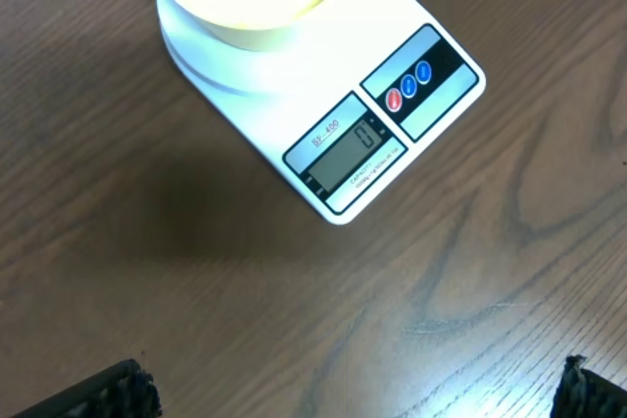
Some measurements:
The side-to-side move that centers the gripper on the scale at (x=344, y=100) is 0.4 inches to the left.
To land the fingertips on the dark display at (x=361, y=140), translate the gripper 0.1 inches to the right, 0.2 inches up and 8.6 inches forward.
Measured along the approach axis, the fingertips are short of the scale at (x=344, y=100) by 9.1 inches.
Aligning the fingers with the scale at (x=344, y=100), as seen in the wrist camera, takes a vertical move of 1.1 inches up.
